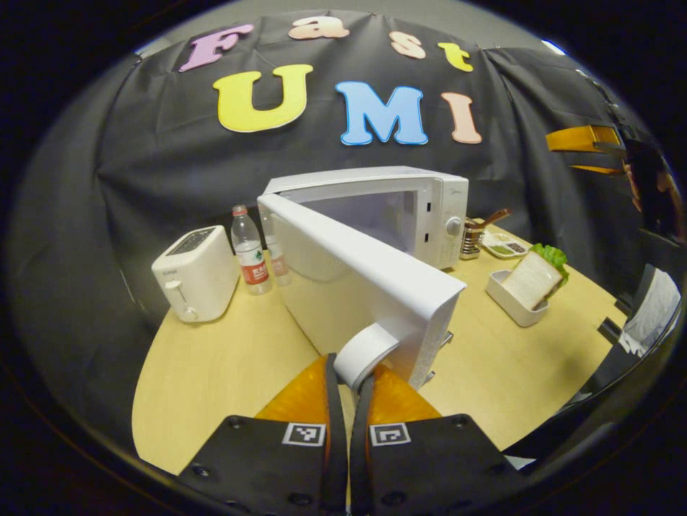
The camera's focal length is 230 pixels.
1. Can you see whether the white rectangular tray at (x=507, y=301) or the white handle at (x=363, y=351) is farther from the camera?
white rectangular tray
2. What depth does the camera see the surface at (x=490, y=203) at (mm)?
882
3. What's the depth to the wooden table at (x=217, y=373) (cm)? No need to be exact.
31
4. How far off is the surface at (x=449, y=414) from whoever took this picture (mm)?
223
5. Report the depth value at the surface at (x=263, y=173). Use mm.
649
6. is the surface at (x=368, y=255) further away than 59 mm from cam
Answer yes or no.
Yes.
